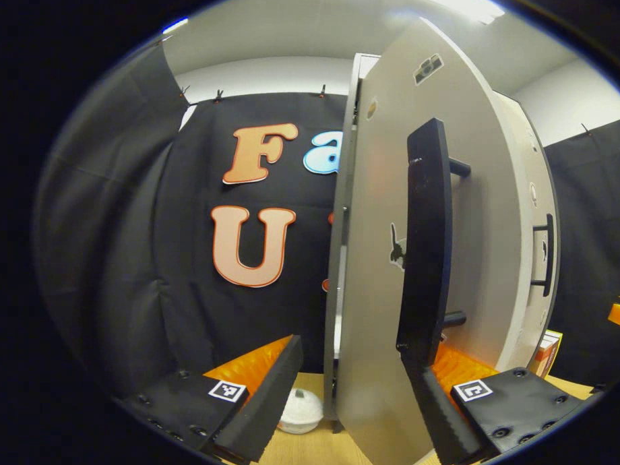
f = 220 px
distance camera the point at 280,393 Its depth is about 0.089 m.
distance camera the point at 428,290 Its depth is about 0.088 m.
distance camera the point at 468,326 Its depth is about 0.086 m.
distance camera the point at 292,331 Its depth is about 0.705 m.
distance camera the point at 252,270 Its depth is about 0.722 m.
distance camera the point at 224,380 Its depth is about 0.079 m.
